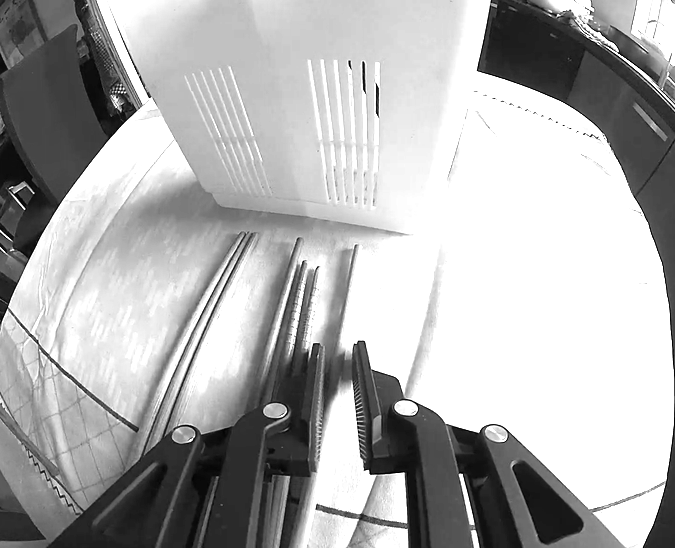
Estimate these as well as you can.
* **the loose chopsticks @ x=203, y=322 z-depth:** 5.4 inches
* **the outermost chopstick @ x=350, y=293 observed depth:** 5.5 inches
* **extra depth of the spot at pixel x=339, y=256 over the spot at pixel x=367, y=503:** 2.3 inches
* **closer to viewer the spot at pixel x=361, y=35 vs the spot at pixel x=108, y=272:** the spot at pixel x=361, y=35
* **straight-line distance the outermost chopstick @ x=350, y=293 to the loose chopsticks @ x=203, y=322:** 3.0 inches
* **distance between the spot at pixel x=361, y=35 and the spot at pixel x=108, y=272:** 8.1 inches
